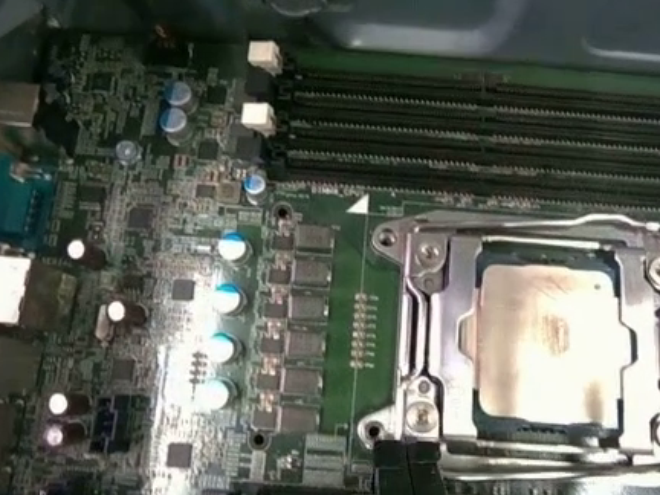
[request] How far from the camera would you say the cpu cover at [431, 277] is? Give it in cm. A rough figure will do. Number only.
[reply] 18
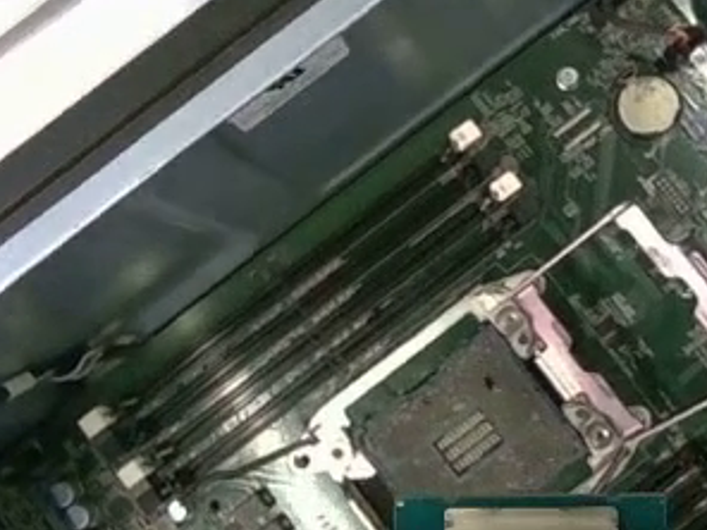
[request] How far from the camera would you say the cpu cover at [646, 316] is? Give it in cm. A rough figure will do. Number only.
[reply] 30
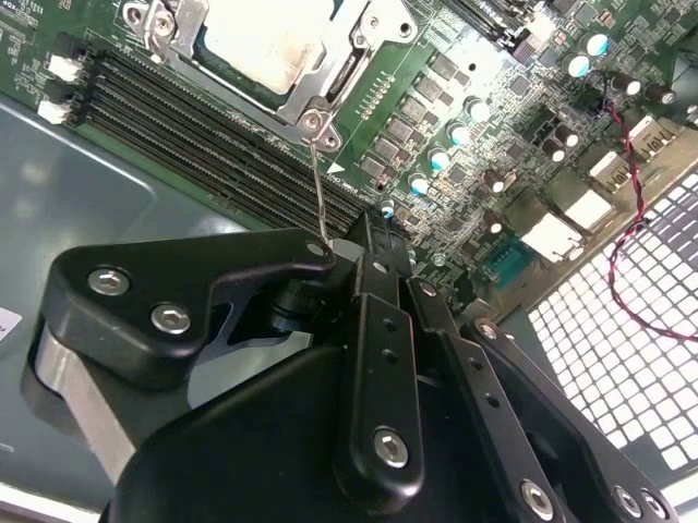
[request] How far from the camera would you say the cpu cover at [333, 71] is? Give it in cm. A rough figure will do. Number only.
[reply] 18
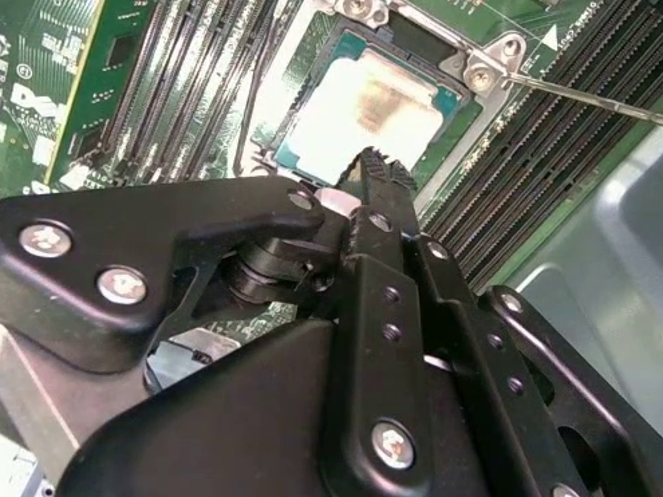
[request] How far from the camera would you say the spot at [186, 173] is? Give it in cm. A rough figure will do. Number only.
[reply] 20
